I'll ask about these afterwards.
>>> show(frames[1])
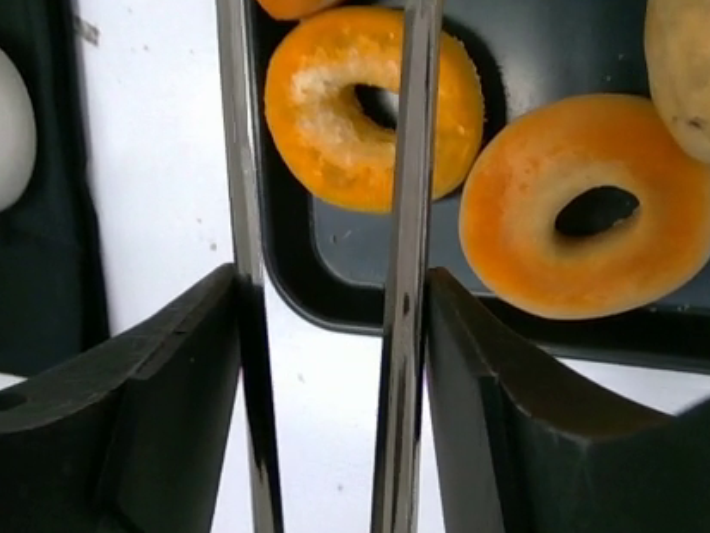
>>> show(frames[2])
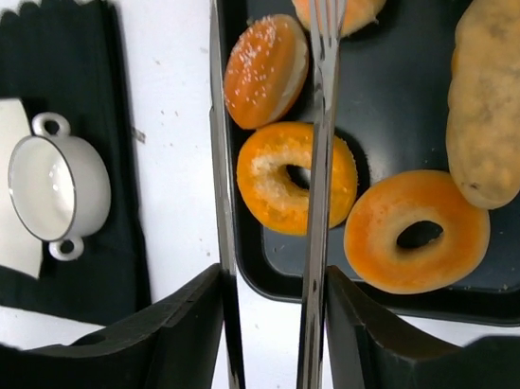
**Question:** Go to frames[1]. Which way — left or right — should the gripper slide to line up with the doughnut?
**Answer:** right

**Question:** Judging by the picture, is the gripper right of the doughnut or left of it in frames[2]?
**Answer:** left

